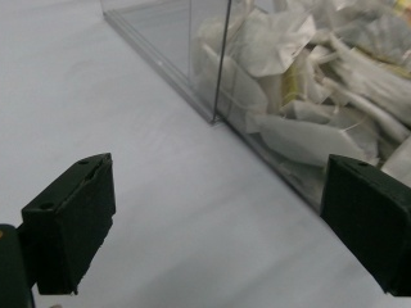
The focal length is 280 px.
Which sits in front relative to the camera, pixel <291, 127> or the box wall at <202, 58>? pixel <291, 127>
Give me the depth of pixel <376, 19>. approximately 0.145m
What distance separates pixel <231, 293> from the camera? approximately 0.126m
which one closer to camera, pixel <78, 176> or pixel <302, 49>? pixel <78, 176>
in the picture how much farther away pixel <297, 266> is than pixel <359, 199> approximately 0.061m
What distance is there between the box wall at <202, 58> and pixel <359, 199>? approximately 0.125m
